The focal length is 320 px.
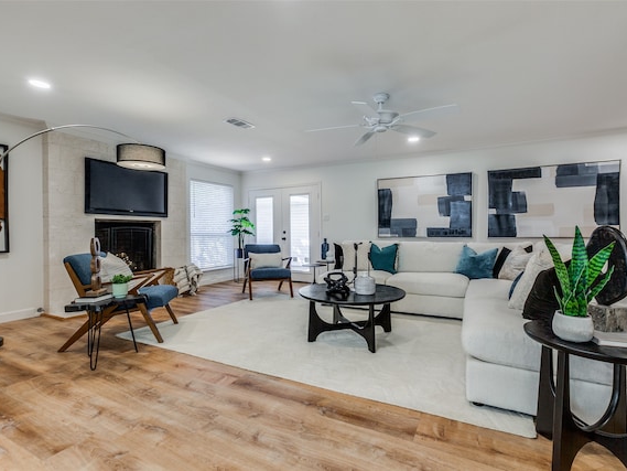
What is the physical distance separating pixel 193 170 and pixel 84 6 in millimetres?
4385

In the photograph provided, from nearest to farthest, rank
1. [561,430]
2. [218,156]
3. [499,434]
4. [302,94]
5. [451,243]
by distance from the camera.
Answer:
[561,430], [499,434], [302,94], [451,243], [218,156]

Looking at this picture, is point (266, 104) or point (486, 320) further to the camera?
point (266, 104)

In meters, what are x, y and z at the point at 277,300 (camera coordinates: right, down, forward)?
(-0.55, 0.99, 4.88)

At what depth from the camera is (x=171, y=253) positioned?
5.65m

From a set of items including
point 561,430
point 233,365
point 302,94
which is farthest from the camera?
point 302,94

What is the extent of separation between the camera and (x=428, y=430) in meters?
1.71

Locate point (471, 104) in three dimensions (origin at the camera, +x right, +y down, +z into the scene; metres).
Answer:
(1.68, -1.40, 3.35)

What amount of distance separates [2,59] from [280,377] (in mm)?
3264

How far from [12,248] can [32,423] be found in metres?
3.03

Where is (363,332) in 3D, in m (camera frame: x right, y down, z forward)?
(0.45, 0.88, 2.88)

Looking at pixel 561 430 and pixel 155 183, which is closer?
pixel 561 430

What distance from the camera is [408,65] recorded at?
2576 mm

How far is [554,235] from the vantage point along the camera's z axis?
4596 mm

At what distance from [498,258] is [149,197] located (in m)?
5.30

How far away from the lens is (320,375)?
2.38 meters

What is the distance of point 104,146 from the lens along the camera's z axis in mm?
4652

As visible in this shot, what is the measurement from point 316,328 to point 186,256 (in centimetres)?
379

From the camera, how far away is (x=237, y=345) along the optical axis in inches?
119

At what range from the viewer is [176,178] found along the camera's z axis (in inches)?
227

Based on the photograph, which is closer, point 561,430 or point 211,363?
point 561,430

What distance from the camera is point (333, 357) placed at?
2.70 metres

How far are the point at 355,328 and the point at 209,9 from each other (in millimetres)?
2667
